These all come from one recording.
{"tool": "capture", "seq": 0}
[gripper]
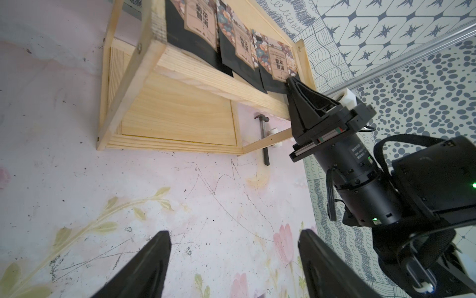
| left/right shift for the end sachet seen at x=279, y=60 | Right by 7.1 cm. |
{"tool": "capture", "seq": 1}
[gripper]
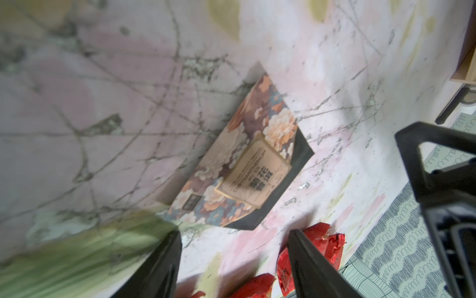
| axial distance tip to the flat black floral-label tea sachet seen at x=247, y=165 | 2.1 cm. |
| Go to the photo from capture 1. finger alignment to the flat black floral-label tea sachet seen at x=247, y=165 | Right by 0.7 cm, up by 3.4 cm. |
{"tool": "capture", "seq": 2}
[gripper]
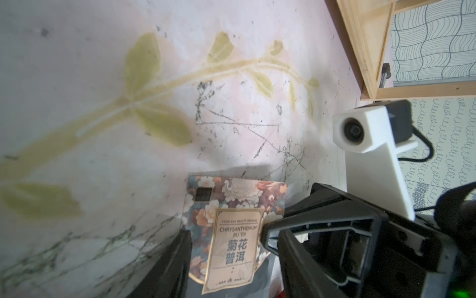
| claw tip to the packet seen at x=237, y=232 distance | 1.9 cm. |
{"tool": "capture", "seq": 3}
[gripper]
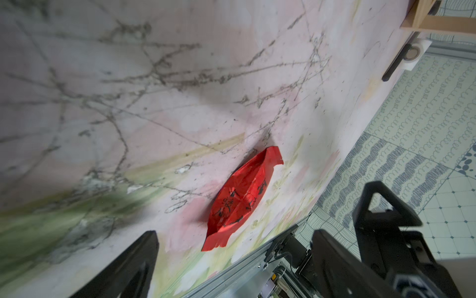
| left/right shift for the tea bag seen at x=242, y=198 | Right by 0.6 cm. |
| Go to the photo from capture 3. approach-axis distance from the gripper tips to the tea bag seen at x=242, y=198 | 4.3 cm. |
